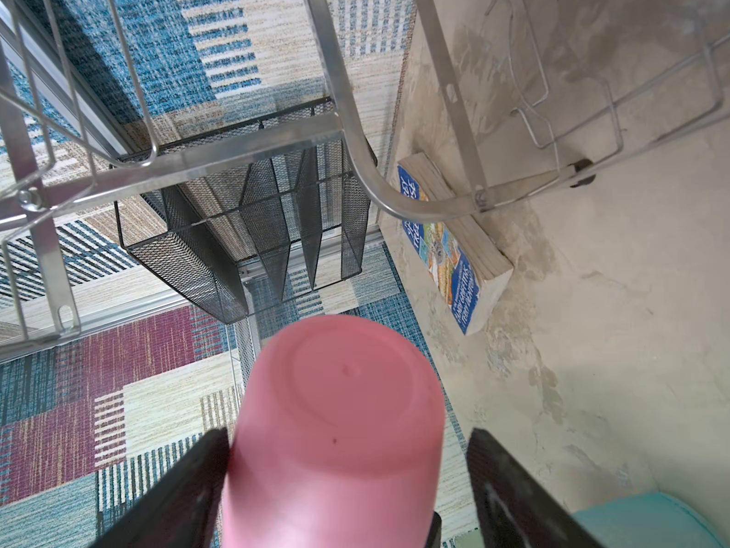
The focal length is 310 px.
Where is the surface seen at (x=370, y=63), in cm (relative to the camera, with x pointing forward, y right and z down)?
(41.8, 0.7, -26.6)

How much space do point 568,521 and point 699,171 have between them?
18.5 cm

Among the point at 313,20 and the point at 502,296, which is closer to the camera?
the point at 313,20

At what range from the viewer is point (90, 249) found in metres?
0.505

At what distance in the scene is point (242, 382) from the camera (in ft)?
2.231

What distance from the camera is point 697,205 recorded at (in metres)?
0.168

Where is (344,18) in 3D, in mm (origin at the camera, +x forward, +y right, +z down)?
(360, -25, -281)

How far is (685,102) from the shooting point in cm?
16.0

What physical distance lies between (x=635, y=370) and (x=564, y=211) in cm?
11.4

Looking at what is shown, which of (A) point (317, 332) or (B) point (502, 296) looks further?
(B) point (502, 296)

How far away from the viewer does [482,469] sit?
0.283 feet

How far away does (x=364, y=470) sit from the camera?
7.4 centimetres

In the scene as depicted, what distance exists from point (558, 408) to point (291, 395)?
1.074ft

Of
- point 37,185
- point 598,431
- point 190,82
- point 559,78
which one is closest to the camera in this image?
point 37,185

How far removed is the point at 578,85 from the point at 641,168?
0.207 ft

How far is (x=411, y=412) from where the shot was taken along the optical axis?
0.280ft

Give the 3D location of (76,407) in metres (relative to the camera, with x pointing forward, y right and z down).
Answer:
(0.637, -0.624, 0.269)

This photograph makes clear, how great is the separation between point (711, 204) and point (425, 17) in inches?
7.08

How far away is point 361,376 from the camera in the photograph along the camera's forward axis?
90 millimetres

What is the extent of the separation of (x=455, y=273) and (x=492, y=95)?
0.578 feet

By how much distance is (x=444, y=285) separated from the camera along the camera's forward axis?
424 mm

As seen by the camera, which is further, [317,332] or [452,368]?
[452,368]

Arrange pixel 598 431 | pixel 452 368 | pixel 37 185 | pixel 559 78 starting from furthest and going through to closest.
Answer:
1. pixel 452 368
2. pixel 598 431
3. pixel 559 78
4. pixel 37 185
